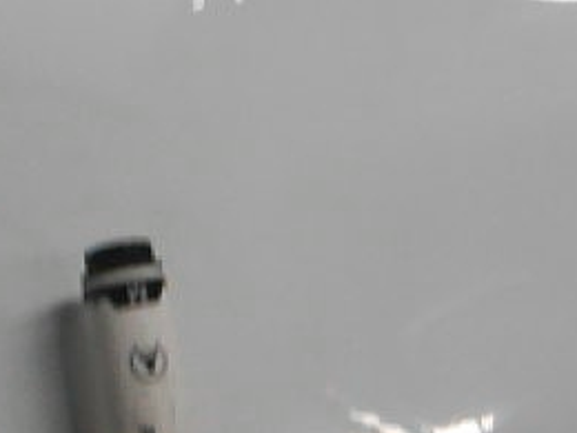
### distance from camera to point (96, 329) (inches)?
8.0 inches

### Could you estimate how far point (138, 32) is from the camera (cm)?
24.1 centimetres

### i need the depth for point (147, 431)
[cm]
19.9 centimetres

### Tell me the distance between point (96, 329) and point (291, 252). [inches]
2.4 inches

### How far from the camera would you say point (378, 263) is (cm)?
26.3 centimetres

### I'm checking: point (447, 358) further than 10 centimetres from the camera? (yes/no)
yes

